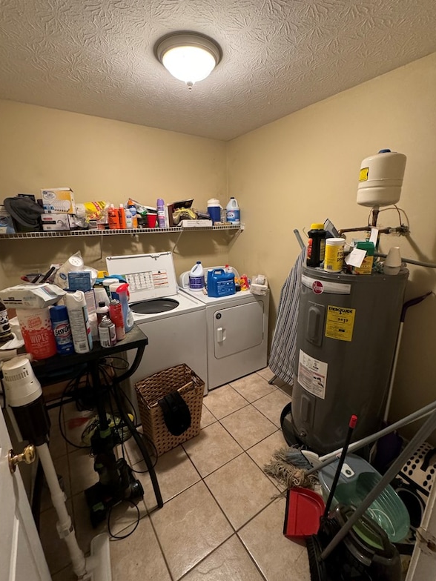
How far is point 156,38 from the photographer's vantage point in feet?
3.70

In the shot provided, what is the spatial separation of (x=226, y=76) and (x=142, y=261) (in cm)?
141

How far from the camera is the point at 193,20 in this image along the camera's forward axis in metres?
1.03

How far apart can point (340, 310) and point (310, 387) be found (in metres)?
0.50

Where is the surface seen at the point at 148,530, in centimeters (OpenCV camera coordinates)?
(-33, 115, 120)

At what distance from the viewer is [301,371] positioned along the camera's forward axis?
57.4 inches

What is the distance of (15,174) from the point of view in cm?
173

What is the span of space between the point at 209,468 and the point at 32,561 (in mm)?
981

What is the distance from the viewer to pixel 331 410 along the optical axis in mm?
1356

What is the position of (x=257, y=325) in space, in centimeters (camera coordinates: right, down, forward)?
(36, 32, 229)

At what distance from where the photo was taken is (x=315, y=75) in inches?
56.2

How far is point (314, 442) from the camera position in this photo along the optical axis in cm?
147

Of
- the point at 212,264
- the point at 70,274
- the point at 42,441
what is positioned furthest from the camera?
the point at 212,264

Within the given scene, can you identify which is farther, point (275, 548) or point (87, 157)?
point (87, 157)

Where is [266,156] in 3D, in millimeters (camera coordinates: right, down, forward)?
(423, -1159, 2180)

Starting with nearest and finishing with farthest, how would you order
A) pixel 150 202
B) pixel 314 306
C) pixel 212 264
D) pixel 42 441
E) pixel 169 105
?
pixel 42 441 → pixel 314 306 → pixel 169 105 → pixel 150 202 → pixel 212 264

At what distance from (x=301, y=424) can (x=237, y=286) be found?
120cm

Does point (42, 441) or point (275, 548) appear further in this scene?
point (275, 548)

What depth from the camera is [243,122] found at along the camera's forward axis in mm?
2088

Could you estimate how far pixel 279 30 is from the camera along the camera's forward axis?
1.09 meters

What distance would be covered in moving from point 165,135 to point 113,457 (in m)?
2.42

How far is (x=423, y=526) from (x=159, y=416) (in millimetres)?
1283

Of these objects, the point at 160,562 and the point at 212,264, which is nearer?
the point at 160,562
